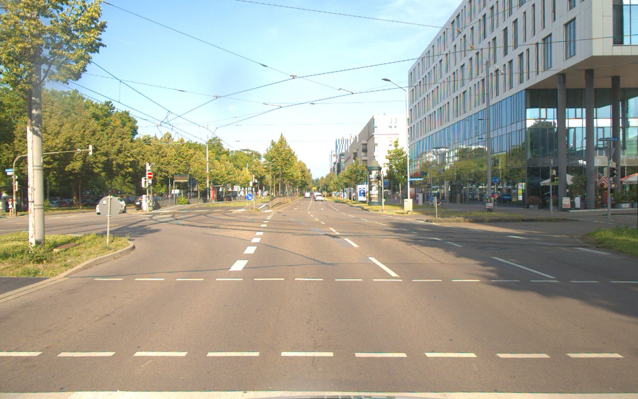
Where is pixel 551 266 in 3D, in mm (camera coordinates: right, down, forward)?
(4768, 1408, 11238)

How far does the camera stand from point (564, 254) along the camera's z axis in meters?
13.3

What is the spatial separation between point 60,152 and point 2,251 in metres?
39.9

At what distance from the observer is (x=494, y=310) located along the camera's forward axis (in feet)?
23.4

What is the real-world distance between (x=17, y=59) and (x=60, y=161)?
5210 centimetres

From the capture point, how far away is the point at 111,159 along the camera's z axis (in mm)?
73782

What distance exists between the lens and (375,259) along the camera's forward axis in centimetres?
1214

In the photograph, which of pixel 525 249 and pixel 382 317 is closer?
pixel 382 317

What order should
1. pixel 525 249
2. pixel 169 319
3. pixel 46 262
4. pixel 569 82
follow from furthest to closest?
pixel 569 82, pixel 525 249, pixel 46 262, pixel 169 319

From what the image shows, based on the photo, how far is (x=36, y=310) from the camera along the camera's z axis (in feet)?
22.5

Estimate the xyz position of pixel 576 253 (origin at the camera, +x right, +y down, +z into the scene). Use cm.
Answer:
(634, 136, 1351)

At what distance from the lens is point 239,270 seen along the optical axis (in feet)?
34.7

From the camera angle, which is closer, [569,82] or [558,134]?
[558,134]

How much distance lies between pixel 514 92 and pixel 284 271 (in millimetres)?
48024

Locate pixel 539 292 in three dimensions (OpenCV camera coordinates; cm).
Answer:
(336, 143, 838)

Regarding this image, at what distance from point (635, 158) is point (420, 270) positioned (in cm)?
4875

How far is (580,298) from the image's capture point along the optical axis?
7.97m

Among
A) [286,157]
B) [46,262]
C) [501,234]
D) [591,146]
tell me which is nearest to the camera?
[46,262]

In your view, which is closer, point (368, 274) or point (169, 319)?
point (169, 319)

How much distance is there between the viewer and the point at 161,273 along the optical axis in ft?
33.4

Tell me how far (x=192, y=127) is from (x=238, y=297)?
28441 millimetres

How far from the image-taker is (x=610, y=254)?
13162 millimetres

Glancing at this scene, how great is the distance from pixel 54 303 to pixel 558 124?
43.8 metres
